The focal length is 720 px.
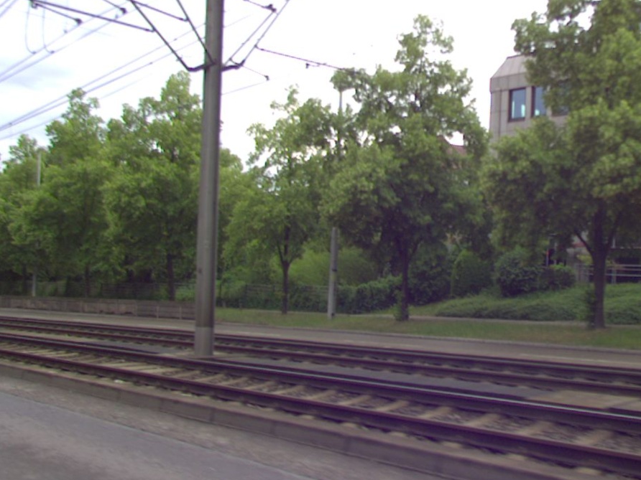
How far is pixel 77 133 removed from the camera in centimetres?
4695

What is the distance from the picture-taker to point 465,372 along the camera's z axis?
12.3 metres

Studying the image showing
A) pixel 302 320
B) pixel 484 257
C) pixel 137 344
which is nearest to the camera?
pixel 137 344

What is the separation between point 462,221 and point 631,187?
39.3 ft

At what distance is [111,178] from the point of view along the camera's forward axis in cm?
4362

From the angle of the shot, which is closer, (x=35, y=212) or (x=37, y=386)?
(x=37, y=386)

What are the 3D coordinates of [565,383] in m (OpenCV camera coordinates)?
(3.81, 2.18, 10.74)

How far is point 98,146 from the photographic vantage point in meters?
47.5

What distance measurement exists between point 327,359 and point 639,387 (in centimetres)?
666

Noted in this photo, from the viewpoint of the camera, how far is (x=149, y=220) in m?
40.1

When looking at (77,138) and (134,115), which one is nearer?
(134,115)

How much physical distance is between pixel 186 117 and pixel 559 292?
22332 mm

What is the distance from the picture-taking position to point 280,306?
38482mm

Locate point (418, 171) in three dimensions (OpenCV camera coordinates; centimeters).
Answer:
(347, -235, 2490)

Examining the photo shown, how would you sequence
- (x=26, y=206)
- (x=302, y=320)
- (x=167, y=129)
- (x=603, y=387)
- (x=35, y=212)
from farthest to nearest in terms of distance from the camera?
1. (x=26, y=206)
2. (x=35, y=212)
3. (x=167, y=129)
4. (x=302, y=320)
5. (x=603, y=387)

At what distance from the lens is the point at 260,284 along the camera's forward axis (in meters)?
41.2

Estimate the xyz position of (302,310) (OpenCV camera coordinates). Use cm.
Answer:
(-84, 349, 3680)

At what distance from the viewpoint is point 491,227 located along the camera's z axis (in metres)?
26.7

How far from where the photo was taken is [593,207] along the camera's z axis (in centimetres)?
1907

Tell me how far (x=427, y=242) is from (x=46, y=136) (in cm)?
2889

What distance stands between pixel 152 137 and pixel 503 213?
21.3 m

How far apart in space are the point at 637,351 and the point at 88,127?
126ft

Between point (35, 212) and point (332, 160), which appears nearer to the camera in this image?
point (332, 160)
